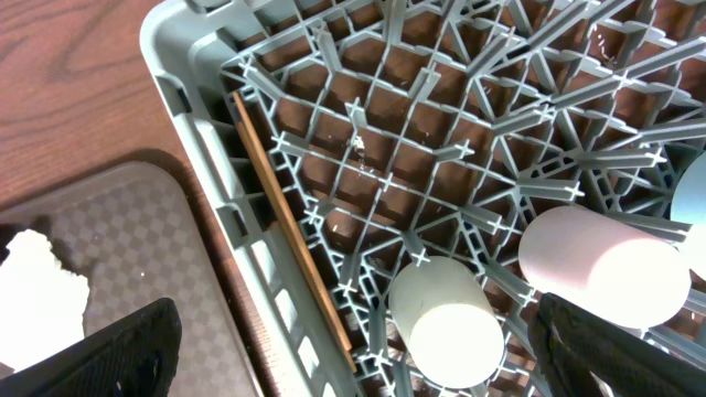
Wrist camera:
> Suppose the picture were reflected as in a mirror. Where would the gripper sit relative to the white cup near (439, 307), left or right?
right
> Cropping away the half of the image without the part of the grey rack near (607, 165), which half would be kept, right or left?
right
